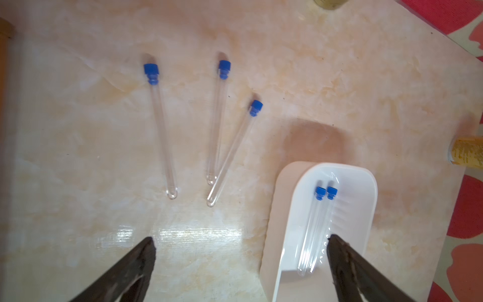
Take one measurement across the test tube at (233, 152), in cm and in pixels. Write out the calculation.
Real span ≈ 16.3 cm
Opposite edges: (208, 205), (258, 101)
Span in pixels = √((258 - 208)² + (205 - 101)²) = 115 px
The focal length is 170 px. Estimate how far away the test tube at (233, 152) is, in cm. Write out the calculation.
Distance = focal length × real span / span in pixels = 170 × 16.3 / 115 = 24.1 cm
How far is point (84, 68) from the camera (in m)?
0.188
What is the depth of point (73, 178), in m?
0.198
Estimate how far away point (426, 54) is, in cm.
36.1
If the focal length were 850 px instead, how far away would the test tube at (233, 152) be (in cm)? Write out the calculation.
Distance = focal length × real span / span in pixels = 850 × 16.3 / 115 = 120.5 cm
